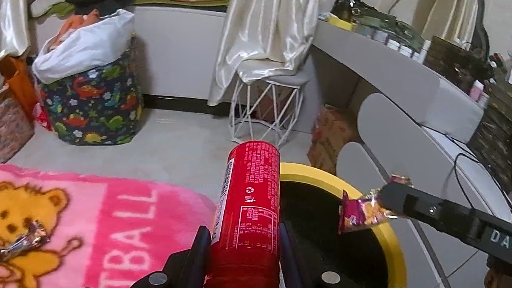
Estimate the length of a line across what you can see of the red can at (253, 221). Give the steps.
Actual size ≈ 3.0 cm
Edge pixels: (214, 221), (279, 221)
Size in the image = 279 - 214 = 65 px
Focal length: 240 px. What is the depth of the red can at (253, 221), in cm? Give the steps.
Depth = focal length × actual size / size in the image = 240 × 3.0 / 65 = 11.1 cm
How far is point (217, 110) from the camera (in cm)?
146.1
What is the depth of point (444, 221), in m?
0.107
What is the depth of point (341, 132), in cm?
103.4
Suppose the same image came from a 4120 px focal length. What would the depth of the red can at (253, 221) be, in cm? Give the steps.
Depth = focal length × actual size / size in the image = 4120 × 3.0 / 65 = 190.2 cm
